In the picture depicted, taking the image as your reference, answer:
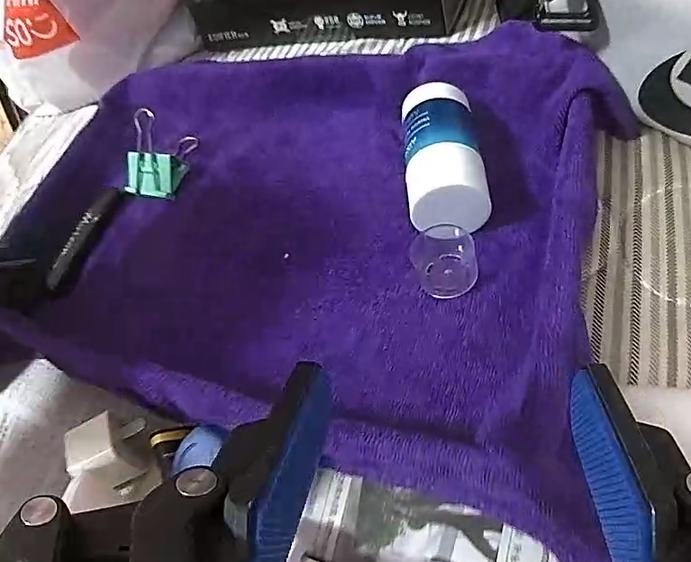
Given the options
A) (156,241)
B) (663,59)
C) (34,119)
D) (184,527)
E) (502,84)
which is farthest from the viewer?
(34,119)

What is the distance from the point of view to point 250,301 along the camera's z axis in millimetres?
267

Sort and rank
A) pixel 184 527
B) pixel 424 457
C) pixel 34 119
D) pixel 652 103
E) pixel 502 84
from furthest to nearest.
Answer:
pixel 34 119, pixel 502 84, pixel 652 103, pixel 424 457, pixel 184 527

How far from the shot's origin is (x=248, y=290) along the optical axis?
271 mm

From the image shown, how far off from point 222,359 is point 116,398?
6.8 cm

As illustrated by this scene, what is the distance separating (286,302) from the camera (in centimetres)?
26.0

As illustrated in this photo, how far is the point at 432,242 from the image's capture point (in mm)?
252

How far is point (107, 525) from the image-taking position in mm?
79

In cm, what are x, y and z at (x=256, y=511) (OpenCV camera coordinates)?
(-1.4, 3.4, 7.7)

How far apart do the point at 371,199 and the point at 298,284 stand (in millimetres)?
58

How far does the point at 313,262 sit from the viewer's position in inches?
10.57

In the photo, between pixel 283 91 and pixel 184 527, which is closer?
pixel 184 527

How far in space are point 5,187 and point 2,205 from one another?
0.084ft

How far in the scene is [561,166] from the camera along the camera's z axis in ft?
0.733

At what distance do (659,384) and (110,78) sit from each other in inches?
18.01

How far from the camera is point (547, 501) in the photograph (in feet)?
0.484

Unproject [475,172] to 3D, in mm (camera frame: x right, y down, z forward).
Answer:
(55, -46, 229)

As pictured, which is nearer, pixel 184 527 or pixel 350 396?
pixel 184 527

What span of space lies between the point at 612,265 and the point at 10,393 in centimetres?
34.1

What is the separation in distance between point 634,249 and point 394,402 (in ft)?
0.416

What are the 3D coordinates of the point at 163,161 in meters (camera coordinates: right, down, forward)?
(-0.114, -0.070, 0.325)

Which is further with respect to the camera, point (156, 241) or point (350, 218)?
point (156, 241)

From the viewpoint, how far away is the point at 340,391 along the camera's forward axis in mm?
225
